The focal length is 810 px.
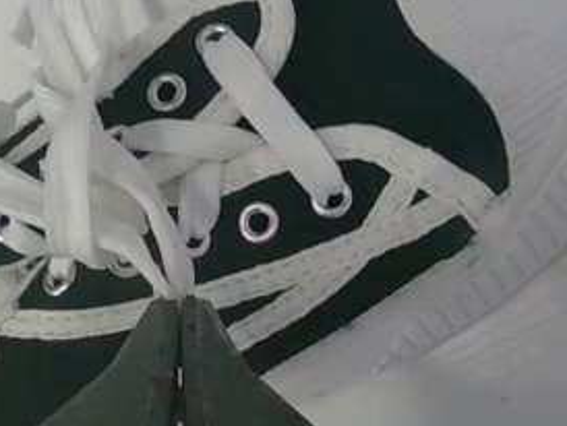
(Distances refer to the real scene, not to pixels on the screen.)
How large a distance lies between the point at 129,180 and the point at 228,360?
0.05 meters

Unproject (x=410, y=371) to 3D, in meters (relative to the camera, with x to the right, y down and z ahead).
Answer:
(0.030, 0.038, 0.199)

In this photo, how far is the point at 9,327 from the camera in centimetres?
15.8

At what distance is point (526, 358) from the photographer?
19.1 centimetres

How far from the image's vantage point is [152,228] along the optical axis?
0.514ft

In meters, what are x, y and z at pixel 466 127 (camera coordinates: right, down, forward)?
(0.036, -0.017, 0.166)

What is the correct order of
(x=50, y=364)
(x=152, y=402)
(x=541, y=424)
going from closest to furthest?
(x=152, y=402)
(x=50, y=364)
(x=541, y=424)

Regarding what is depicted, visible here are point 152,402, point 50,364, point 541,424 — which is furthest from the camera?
point 541,424

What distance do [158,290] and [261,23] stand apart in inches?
2.45

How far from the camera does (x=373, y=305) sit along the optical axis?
0.17 meters

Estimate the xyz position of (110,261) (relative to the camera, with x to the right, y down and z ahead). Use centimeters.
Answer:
(-3.4, 0.9, 15.4)

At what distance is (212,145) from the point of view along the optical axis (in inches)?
6.60

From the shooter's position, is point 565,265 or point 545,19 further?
point 565,265

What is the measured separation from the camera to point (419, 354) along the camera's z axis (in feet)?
0.64

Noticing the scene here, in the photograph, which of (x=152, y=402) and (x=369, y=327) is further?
(x=369, y=327)

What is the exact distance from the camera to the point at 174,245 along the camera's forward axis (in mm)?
155

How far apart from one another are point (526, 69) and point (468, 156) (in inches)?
0.79

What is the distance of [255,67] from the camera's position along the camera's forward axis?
16.9cm

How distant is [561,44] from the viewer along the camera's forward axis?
0.536ft

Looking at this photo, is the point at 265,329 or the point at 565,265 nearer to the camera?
the point at 265,329

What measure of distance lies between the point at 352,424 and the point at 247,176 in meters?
0.07

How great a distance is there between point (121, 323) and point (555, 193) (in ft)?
0.30
